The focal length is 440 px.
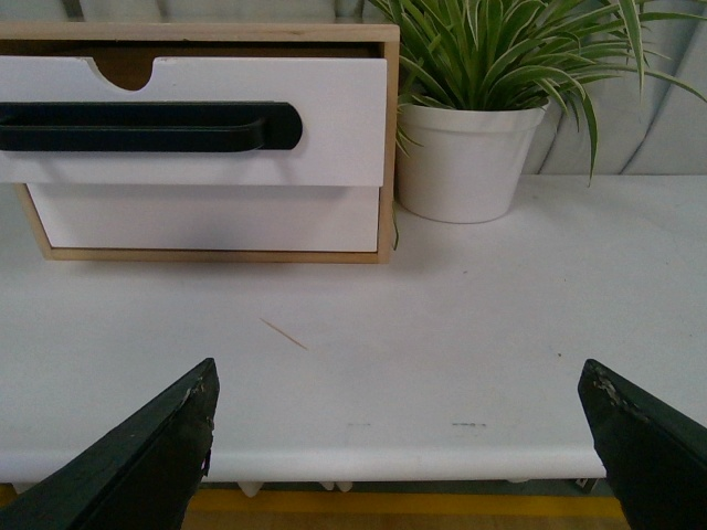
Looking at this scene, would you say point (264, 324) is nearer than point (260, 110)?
No

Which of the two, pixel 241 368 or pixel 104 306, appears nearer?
pixel 241 368

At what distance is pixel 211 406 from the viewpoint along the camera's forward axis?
0.096m

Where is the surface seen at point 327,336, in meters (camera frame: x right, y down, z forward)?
(-0.021, 0.051, 0.343)

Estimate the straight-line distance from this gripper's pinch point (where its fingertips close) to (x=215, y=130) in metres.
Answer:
0.206

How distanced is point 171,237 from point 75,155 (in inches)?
5.40

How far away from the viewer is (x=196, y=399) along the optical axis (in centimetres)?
8.7

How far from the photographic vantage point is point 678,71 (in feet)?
1.806

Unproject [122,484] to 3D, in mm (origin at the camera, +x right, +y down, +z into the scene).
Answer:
(-35, 32, 65)

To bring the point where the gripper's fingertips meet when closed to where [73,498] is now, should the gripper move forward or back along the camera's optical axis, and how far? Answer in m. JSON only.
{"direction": "back", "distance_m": 0.040}

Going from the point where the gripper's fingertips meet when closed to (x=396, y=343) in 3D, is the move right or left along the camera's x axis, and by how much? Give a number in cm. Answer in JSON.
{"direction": "right", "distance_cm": 2.4}

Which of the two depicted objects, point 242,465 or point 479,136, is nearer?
point 242,465

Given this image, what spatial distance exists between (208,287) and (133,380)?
11.3 cm

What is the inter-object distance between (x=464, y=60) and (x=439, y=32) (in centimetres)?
4.0

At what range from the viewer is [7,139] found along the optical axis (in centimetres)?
27.3

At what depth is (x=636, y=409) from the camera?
8.1 cm

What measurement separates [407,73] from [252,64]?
0.224 metres

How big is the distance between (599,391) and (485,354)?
0.790 ft

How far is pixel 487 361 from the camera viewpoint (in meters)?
0.320

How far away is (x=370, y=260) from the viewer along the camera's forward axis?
42.9cm

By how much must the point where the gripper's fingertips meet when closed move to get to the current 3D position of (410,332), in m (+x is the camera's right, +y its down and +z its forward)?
(0.037, 0.027, 0.247)

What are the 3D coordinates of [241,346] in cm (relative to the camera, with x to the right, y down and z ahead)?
(-8.5, 5.7, 33.3)

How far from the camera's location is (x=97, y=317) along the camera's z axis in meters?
0.362

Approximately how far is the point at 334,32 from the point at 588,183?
46.4cm

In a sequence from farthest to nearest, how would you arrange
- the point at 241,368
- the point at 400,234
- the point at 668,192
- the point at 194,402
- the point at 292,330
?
the point at 668,192 → the point at 400,234 → the point at 292,330 → the point at 241,368 → the point at 194,402

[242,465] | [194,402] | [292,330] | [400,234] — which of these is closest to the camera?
[194,402]

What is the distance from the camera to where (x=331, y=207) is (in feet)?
1.310
